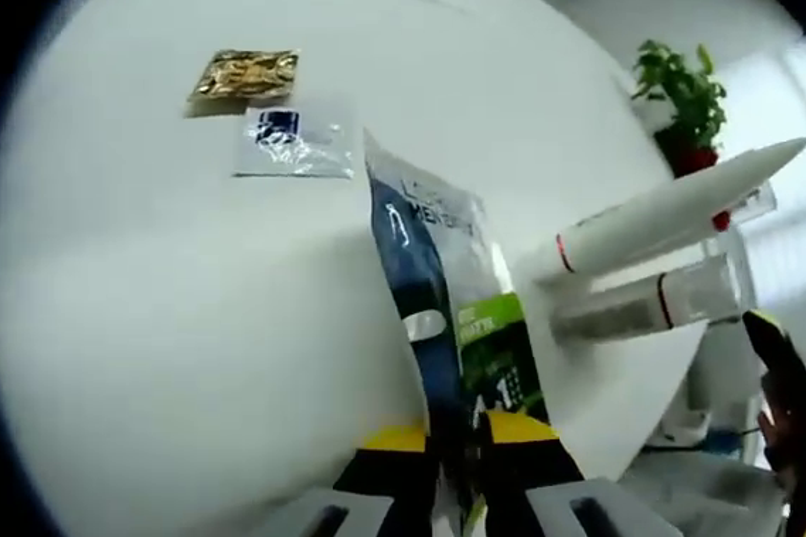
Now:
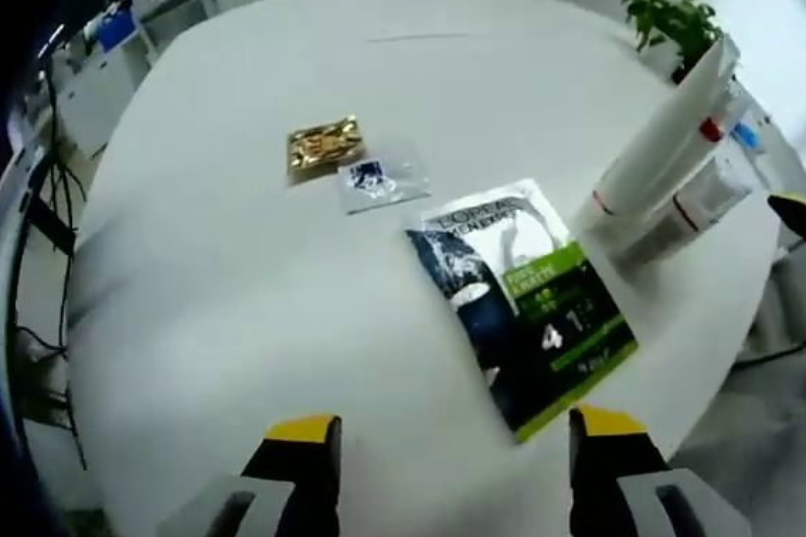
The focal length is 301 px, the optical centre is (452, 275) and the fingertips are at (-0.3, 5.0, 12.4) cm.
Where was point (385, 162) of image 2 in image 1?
[307, 117]
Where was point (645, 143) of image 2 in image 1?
[651, 209]
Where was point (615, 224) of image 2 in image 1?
[569, 283]
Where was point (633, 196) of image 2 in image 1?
[608, 260]
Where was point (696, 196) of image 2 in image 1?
[685, 289]
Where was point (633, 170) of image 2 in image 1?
[623, 233]
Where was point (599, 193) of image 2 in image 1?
[565, 241]
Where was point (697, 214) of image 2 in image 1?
[678, 309]
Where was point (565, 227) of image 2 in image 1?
[506, 267]
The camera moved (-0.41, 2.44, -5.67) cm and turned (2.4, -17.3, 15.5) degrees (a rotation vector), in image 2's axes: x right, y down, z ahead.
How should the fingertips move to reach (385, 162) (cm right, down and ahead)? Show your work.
Match in image 1: (307, 117)
Lens distortion: too large to triangulate
Depth by eye ≈ 22.2 cm
Right of the camera ≈ -5.3 cm
Down from the camera ≈ -8.9 cm
Offset = (right, down, depth) − fingertips = (-5.3, -8.9, 22.2) − (-0.3, 5.0, 12.4) = (-5.0, -13.9, 9.8) cm
Between the fingers? no
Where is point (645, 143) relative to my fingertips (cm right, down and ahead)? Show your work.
Match in image 1: (651, 209)
Lens distortion: too large to triangulate
Depth by eye ≈ 14.5 cm
Right of the camera ≈ 12.0 cm
Down from the camera ≈ -8.2 cm
Offset = (right, down, depth) − fingertips = (12.0, -8.2, 14.5) − (-0.3, 5.0, 12.4) = (12.3, -13.2, 2.1) cm
Between the fingers? no
